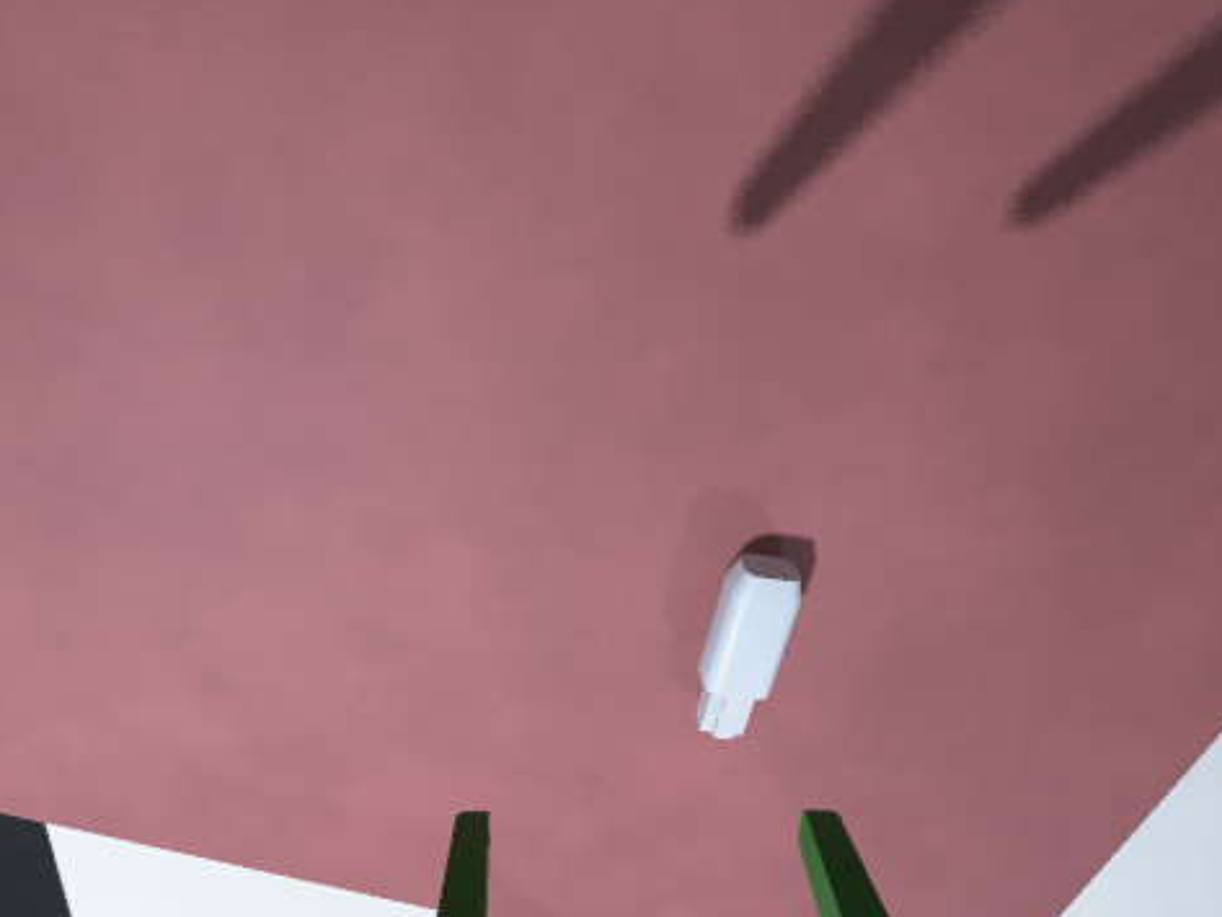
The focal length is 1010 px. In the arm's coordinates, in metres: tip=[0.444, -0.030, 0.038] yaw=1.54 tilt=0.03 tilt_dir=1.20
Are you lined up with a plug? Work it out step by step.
Plug: at (747, 641)
Spot straight below the gripper: (580, 464)
Gap right in the picture ≈ 0.041 m
Gap up in the picture ≈ -0.043 m
Picture right, in the arm's axes = (cos(yaw), sin(yaw)) = (cos(1.54), sin(1.54)) = (0.031, 1.000)
Picture up, in the arm's axes = (-sin(yaw), cos(yaw)) = (-1.000, 0.031)
Move = gap right × picture right + gap up × picture up = 0.041 × (0.031, 1.000) + (-0.043) × (-1.000, 0.031) = (0.044, 0.040) m
Target = tip + move = (0.444, -0.030) + (0.044, 0.040) = (0.488, 0.010) m
Length of the move = √(0.044² + 0.040²) = 0.059 m
Lined up (within 0.02 m)? 0.059 ≥ 0.02, so no
